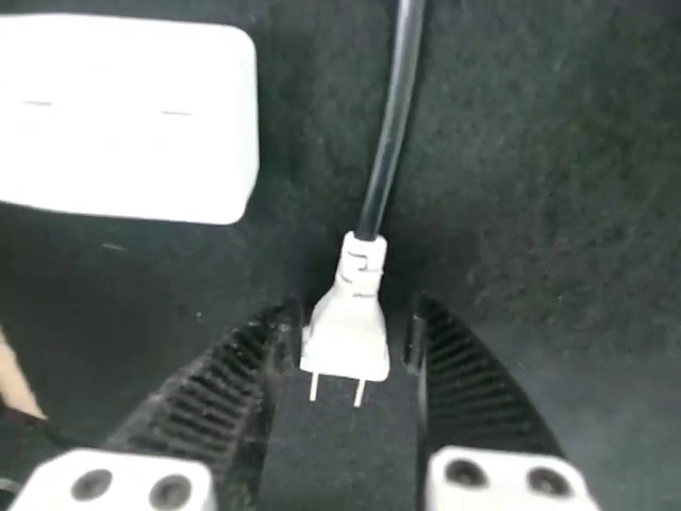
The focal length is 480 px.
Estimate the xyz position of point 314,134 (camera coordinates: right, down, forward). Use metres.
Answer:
(-0.004, -0.023, 0.098)

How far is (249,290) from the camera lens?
4.87 inches

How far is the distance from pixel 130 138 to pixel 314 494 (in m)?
0.159

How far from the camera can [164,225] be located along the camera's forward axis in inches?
4.40

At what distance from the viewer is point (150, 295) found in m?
0.125

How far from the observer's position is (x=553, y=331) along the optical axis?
0.132 m

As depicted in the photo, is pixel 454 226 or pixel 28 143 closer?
pixel 28 143

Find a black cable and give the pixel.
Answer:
[393, 139]

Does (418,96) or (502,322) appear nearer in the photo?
(418,96)

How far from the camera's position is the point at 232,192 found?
8.6 cm

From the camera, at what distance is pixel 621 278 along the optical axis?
12.1 centimetres

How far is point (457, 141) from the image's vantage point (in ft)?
0.324

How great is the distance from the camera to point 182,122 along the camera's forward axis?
0.077 meters

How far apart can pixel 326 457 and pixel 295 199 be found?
106mm

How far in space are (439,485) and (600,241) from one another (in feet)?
0.239

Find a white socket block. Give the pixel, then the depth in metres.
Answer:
(129, 118), 0.077 metres

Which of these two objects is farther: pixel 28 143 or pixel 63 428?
pixel 63 428

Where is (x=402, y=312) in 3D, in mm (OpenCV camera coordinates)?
(18, 17, 128)

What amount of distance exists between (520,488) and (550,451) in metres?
0.011

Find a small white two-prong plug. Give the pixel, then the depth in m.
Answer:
[343, 331], 0.117 m
